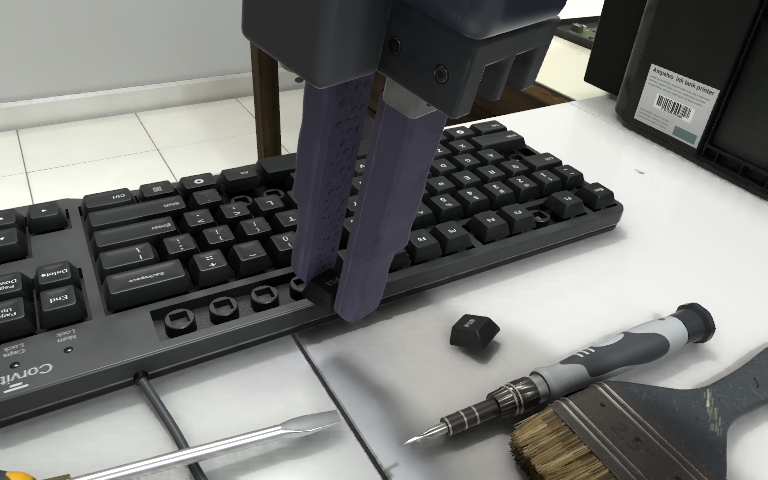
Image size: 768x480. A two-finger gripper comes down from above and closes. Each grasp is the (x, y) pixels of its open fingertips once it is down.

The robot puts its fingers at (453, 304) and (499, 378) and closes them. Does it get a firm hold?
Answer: Yes

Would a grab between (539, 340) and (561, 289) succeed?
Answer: No

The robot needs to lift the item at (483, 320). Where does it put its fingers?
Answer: [[435, 318], [512, 358]]

